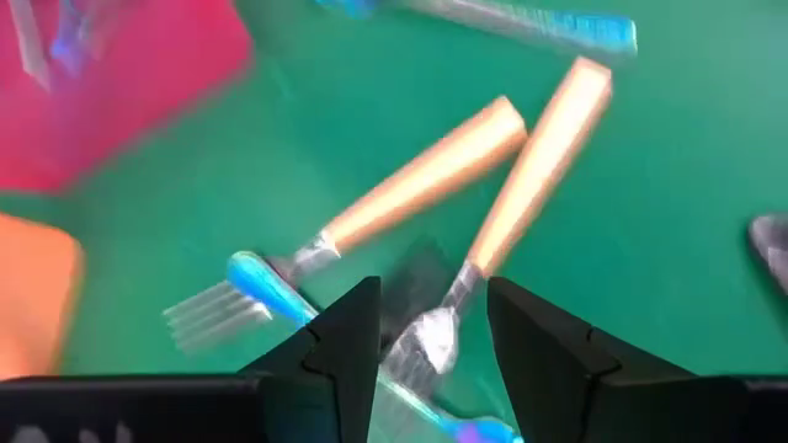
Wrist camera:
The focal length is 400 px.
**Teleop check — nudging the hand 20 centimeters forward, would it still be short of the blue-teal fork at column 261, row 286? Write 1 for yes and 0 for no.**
0

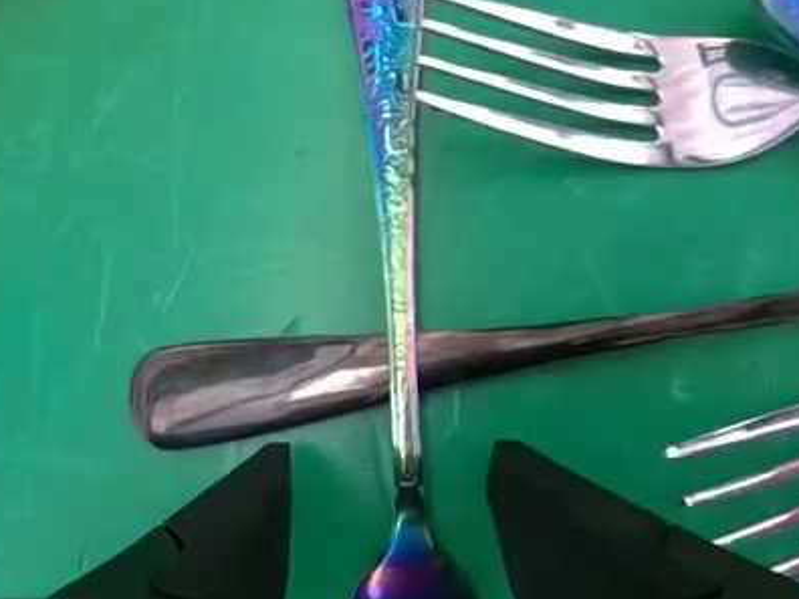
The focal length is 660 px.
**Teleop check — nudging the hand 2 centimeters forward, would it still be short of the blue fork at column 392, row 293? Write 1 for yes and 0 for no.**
0

